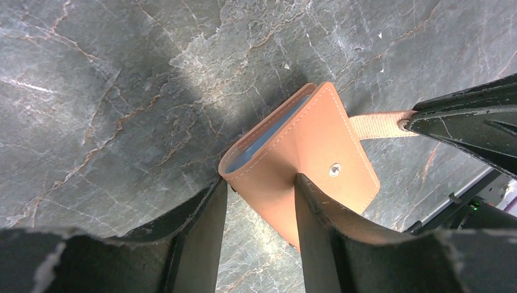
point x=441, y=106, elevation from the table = 2 inches.
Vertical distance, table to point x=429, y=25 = 0 inches.
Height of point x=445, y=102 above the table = 2 inches.
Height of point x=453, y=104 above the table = 2 inches.
